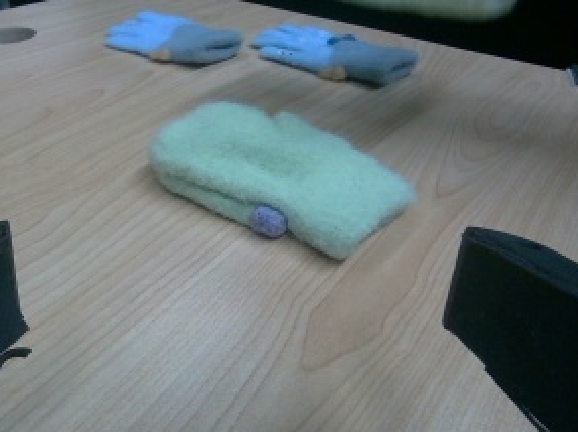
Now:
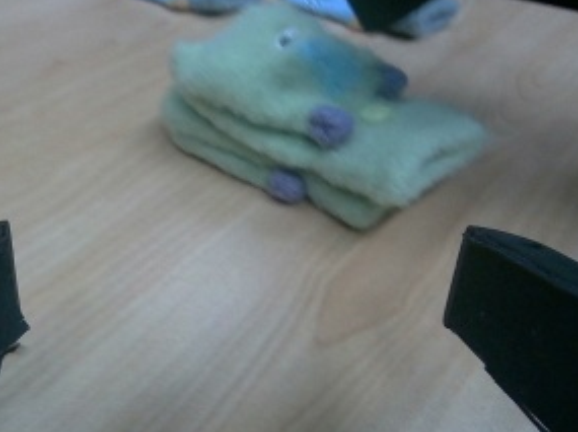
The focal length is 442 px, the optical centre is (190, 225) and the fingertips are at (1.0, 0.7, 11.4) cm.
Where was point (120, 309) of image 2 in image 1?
[114, 341]
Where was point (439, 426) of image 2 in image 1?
out of view
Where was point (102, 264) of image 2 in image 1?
[95, 299]
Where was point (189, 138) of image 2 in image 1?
[176, 180]
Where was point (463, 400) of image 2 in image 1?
[442, 418]
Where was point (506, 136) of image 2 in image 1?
[467, 173]
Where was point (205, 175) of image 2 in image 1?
[192, 213]
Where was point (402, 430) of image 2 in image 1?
out of view
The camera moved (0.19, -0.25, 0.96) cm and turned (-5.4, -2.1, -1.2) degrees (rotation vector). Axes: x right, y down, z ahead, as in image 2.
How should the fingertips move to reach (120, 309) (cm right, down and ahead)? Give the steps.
Same point in image 1: (114, 341)
Lens distortion: small
Corrected for the turn = (114, 341) rotated by (5.4, 2.1, 1.2) degrees = (130, 296)
Parallax in y = 296 - 309 = -13 px
Pixels from centre = 296 - 225 = 71 px
Depth = (focal length * move down - pixels from centre * move ahead) / parallax = (442 * (-0.25) - 71 * 0.96) / (-13) = (-110.5 - 68.16) / (-13) = -178.66 / (-13) = 13.7 cm
Right of the camera = (x - centre x) * depth / focal length = (120 - 190) * 13.7 / 442 = -2.2 cm
Down from the camera = (y - centre y) * depth / focal length = (309 - 225) * 13.7 / 442 = 2.6 cm
Offset = (right, down, depth) - fingertips = (-2.2, 2.6, 13.7) - (1.0, 0.7, 11.4) = (-3.2, 1.9, 2.3) cm
Is that point where the fingertips would close? no
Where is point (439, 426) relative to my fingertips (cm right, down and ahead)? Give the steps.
Same point in image 1: out of view, so can't triangulate
Depth ≈ 11.7 cm
Right of the camera = (x - centre x) * depth / focal length = (439 - 190) * 11.7 / 442 = 6.6 cm
Down from the camera = (y - centre y) * depth / focal length = (426 - 225) * 11.7 / 442 = 5.3 cm
Offset = (right, down, depth) - fingertips = (6.6, 5.3, 11.7) - (1.0, 0.7, 11.4) = (5.6, 4.6, 0.3) cm
Is that point where the fingertips would close? no
